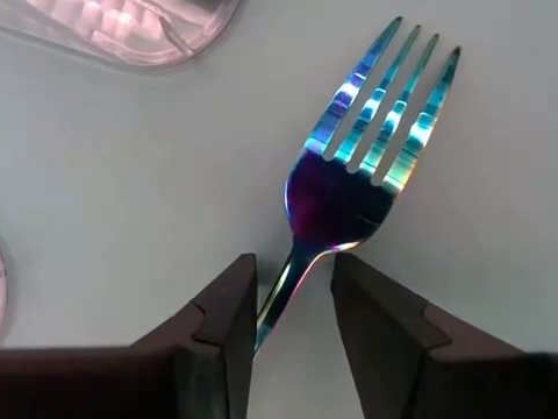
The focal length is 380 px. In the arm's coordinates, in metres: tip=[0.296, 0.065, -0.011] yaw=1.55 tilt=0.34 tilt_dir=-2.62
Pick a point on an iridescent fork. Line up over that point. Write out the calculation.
Iridescent fork: at (336, 205)
Spot straight below the gripper: (301, 273)
Offset right in the image ≈ 0.010 m
Offset up in the image ≈ 0.020 m
Image right, in the arm's axes = (cos(yaw), sin(yaw)) = (cos(1.55), sin(1.55)) = (0.021, 1.000)
Image up, in the arm's axes = (-sin(yaw), cos(yaw)) = (-1.000, 0.021)
Move = offset right × image right + offset up × image up = 0.010 × (0.021, 1.000) + 0.020 × (-1.000, 0.021) = (-0.020, 0.010) m
Goal = tip + move = (0.296, 0.065) + (-0.020, 0.010) = (0.276, 0.075) m
Distance to move = √((-0.020)² + 0.010²) = 0.022 m
Already lined up (within 0.02 m)? 0.022 ≥ 0.02, so no
